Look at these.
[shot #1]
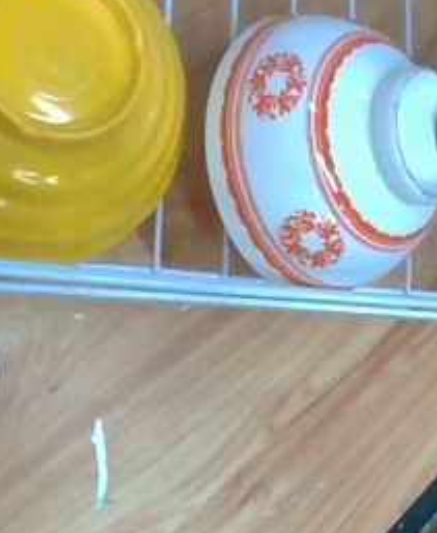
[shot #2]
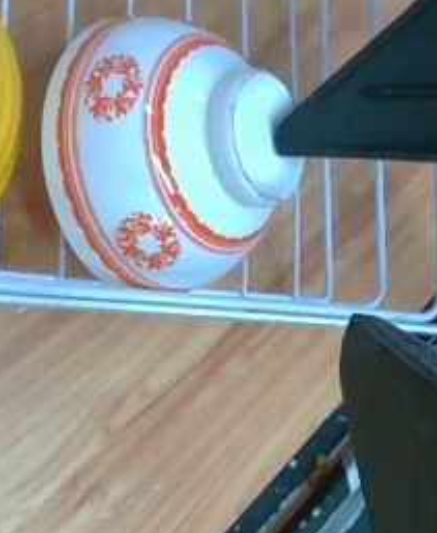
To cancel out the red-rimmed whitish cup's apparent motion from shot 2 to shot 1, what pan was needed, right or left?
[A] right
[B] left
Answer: [A]
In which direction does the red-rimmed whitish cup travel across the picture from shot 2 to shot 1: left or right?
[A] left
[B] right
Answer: [B]
